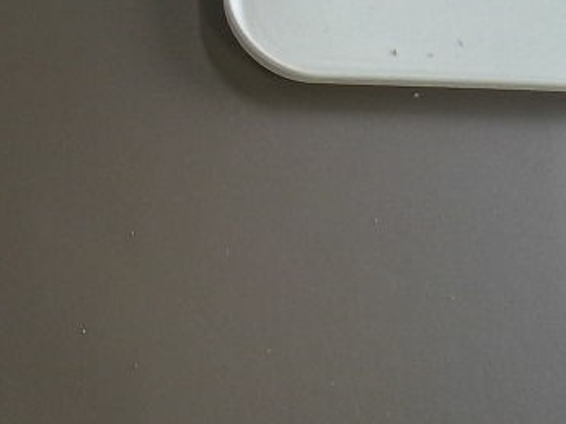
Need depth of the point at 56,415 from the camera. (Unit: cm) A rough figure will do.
25 cm
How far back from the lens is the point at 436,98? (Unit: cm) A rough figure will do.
32 cm
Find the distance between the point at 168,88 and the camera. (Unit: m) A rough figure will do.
0.29 m
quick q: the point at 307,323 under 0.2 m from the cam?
No
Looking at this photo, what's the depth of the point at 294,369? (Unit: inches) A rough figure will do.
11 in
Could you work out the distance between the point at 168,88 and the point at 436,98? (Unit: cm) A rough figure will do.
11 cm
